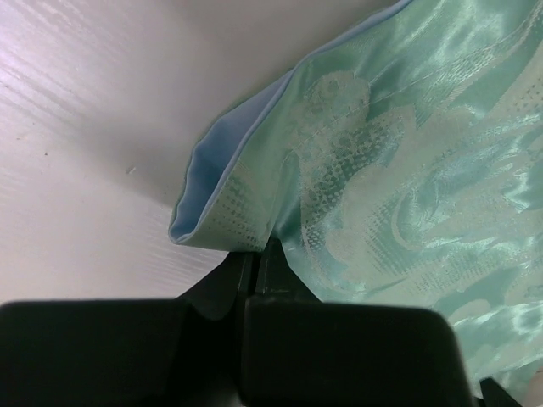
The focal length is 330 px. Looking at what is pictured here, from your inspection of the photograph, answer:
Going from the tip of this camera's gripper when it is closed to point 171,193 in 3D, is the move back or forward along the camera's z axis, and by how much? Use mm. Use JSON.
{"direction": "back", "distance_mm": 26}

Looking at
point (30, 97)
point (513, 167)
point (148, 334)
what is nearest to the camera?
point (148, 334)

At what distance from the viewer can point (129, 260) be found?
0.141m

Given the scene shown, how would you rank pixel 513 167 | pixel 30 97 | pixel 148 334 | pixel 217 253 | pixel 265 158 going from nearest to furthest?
pixel 148 334, pixel 30 97, pixel 265 158, pixel 217 253, pixel 513 167

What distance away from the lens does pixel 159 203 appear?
125mm

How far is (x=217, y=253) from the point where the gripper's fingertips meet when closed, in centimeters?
1.9

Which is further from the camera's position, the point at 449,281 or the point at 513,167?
the point at 449,281

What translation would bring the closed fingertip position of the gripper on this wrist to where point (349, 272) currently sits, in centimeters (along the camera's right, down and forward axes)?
(5.1, 2.1, 4.3)

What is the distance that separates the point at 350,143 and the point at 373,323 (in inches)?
4.55

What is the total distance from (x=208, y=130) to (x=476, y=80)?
0.377ft

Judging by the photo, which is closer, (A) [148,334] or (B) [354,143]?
(A) [148,334]

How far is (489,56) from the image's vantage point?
0.439 feet

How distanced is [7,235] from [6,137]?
0.136 feet

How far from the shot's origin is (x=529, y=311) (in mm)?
292

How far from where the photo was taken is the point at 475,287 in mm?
246

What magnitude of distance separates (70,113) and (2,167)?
0.097 ft

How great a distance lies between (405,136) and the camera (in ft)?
0.482

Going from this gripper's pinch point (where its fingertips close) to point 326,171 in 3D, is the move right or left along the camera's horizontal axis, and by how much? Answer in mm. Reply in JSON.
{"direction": "right", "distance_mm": 30}

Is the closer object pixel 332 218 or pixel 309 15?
pixel 309 15

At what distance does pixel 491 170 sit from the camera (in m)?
0.176

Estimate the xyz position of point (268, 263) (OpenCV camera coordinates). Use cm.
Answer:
(-0.1, 1.8, 10.8)

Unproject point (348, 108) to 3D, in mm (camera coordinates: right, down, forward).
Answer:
(30, -38, 128)

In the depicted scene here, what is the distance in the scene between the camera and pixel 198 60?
95 millimetres

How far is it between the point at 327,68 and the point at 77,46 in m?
0.074

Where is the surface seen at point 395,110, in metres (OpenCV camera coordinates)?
(0.052, -0.040, 0.138)

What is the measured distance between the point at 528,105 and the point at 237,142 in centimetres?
13.8

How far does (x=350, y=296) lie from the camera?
205mm
